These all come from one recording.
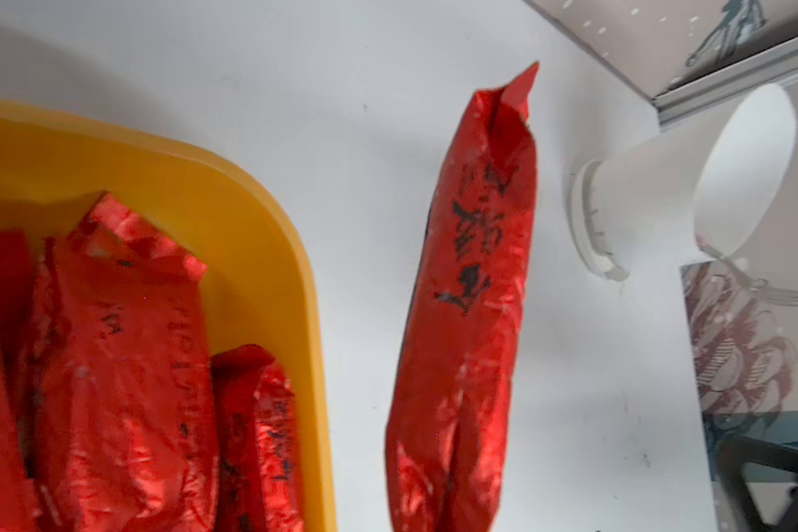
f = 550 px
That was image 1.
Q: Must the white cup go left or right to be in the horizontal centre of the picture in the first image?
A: left
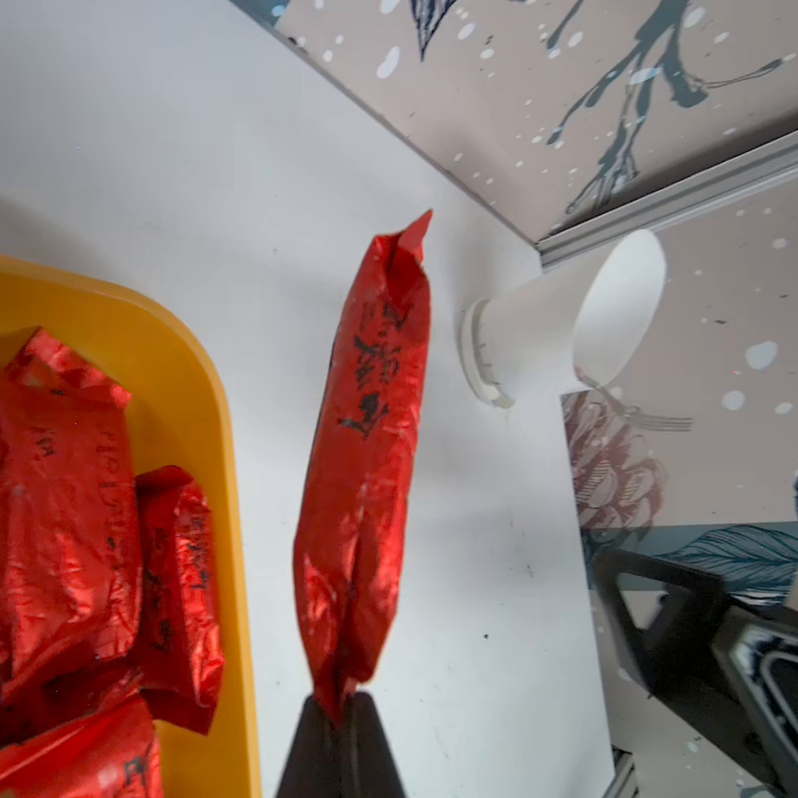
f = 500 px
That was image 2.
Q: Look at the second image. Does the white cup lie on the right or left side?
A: right
